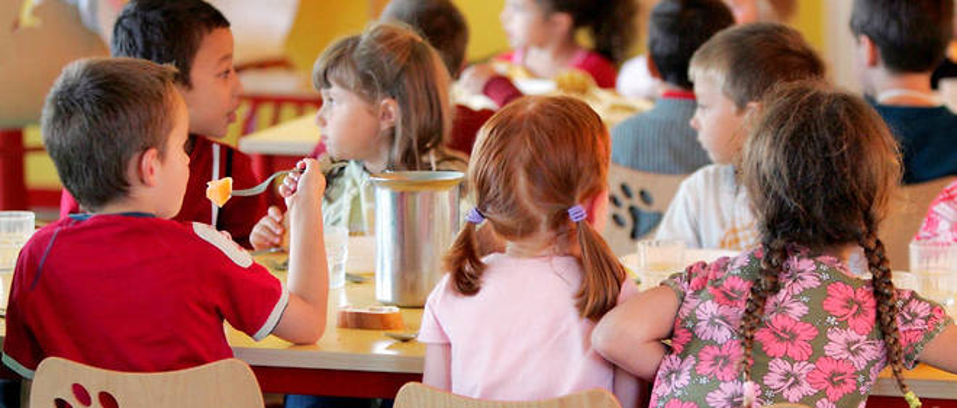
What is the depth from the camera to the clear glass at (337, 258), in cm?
397.1
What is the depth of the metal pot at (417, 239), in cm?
383.5
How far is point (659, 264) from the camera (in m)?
3.961
